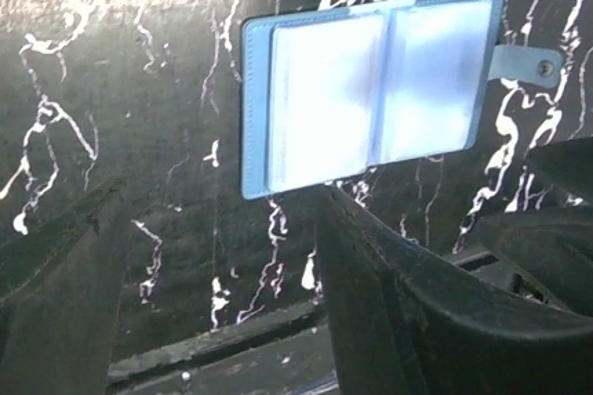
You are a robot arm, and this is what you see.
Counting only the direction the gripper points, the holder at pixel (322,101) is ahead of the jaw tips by 12.9 cm.
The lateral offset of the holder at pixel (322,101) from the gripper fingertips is 5.1 cm to the right.
